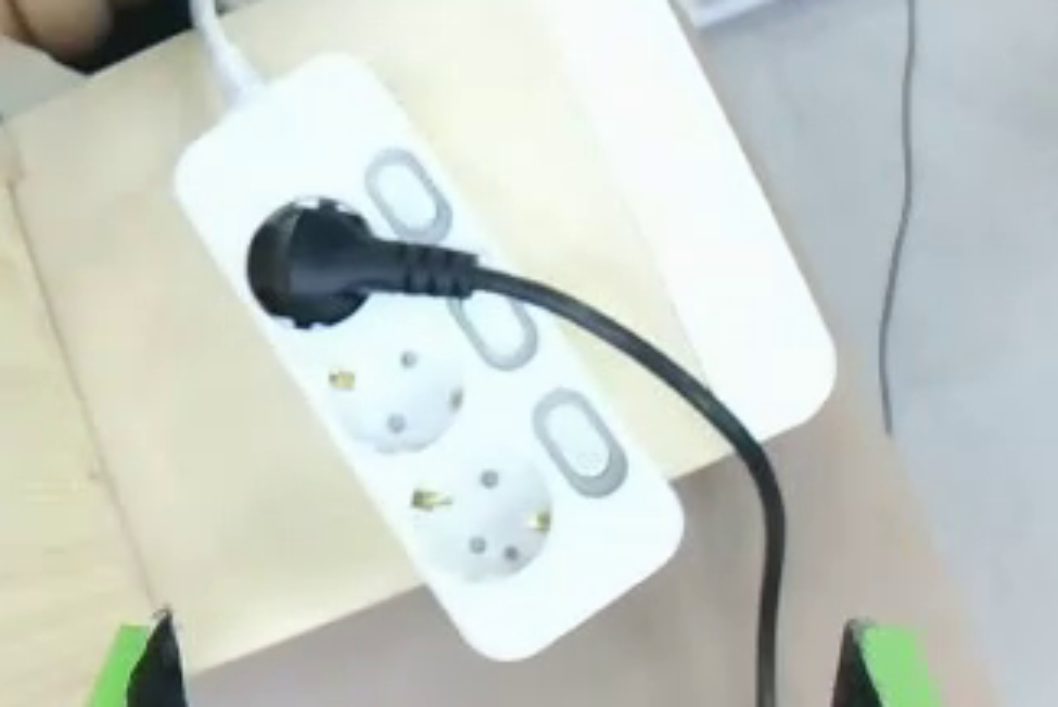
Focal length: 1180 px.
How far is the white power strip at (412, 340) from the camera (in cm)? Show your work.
Actual size ~ 17.3 cm
Edge pixels: (246, 103), (598, 607)
Size in the image = sqrt((598 - 246)**2 + (607 - 103)**2) = 615 px
Distance from the camera = focal length * actual size / size in the image = 1180 * 17.3 / 615 = 33.2 cm
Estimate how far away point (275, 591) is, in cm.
35.9
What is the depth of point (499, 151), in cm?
37.1
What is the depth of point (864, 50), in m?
1.371
